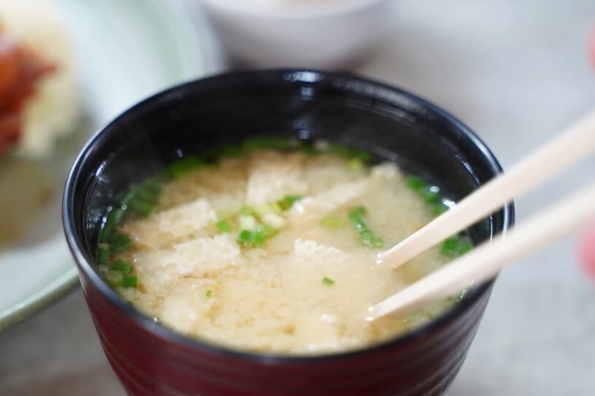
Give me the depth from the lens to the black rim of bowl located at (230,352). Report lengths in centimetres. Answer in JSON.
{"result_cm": 24.1}
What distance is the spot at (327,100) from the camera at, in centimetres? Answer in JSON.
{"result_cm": 31.5}
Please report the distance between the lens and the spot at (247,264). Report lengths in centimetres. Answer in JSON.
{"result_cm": 29.4}
